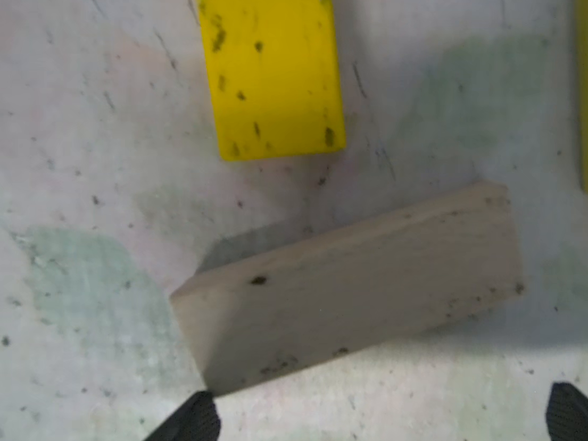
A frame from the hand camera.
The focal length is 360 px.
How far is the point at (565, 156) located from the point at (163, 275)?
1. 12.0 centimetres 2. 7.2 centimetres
1.
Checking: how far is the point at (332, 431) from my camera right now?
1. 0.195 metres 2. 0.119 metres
2.
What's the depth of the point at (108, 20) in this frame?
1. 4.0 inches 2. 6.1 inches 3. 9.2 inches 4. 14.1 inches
1.
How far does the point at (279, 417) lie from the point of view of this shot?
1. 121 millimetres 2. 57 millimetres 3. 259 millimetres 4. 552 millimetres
1.
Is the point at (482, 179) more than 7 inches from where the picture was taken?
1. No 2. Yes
1.
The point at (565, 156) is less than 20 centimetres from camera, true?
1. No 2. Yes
2.
